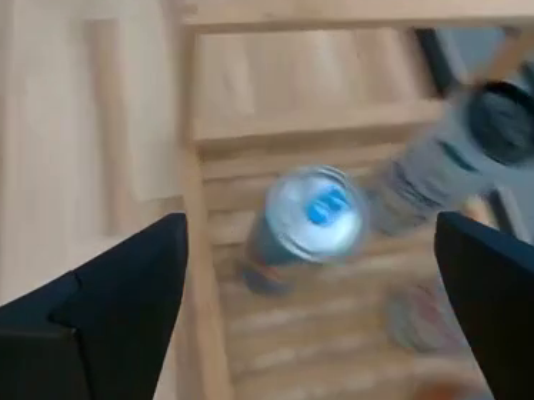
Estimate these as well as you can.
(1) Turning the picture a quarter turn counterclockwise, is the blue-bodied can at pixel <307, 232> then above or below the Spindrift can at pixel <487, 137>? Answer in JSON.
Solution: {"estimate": "below"}
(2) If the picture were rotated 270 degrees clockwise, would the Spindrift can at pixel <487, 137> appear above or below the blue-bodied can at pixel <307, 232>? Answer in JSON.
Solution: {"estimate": "above"}
